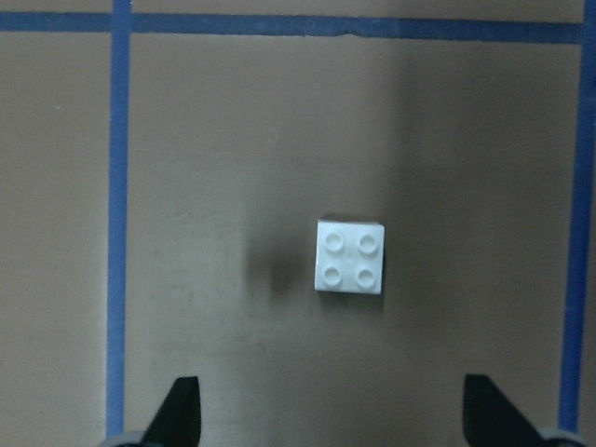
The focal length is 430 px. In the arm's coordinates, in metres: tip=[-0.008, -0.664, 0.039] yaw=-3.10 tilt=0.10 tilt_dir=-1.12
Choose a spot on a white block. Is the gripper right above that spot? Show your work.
White block: at (348, 265)
Spot straight below the gripper: (330, 332)
Error right in the picture ≈ 0.009 m
Error up in the picture ≈ 0.037 m
Picture right, in the arm's axes = (cos(yaw), sin(yaw)) = (cos(-3.10), sin(-3.10)) = (-0.999, -0.042)
Picture up, in the arm's axes = (-sin(yaw), cos(yaw)) = (0.042, -0.999)
Move = error right × picture right + error up × picture up = 0.009 × (-0.999, -0.042) + 0.037 × (0.042, -0.999) = (-0.007, -0.037) m
Goal = tip + move = (-0.008, -0.664) + (-0.007, -0.037) = (-0.015, -0.701) m
Distance to move = √((-0.007)² + (-0.037)²) = 0.038 m
Lined up (within 0.02 m)? 0.038 ≥ 0.02, so no
